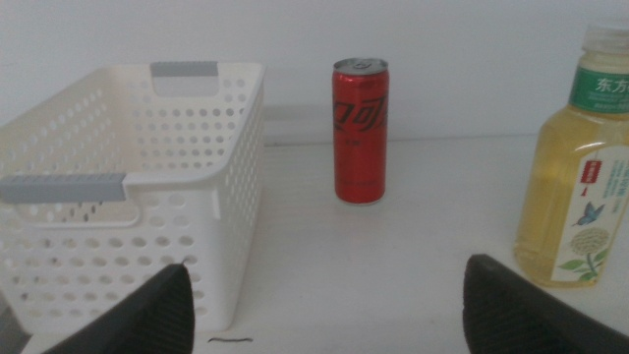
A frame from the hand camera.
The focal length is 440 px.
Would a sideways shift to the camera's left take the gripper away from or toward the dustbin?
toward
Starting at the tea bottle @ (580, 168) in the picture, which horizontal direction leads away from the dustbin, left or right?
right
Suppose a fan blew on the tea bottle @ (580, 168) from the side that faces away from the centre of the picture. Which way would it get pushed, right or left?
left
If the tea bottle @ (580, 168) were perfectly sharp in this shot, would any blur on the dustbin come from it being in front of the focus or behind the focus?
behind the focus
Suppose a person claims the tea bottle @ (580, 168) is farther from the lens than the dustbin. Is that person right or wrong?
wrong
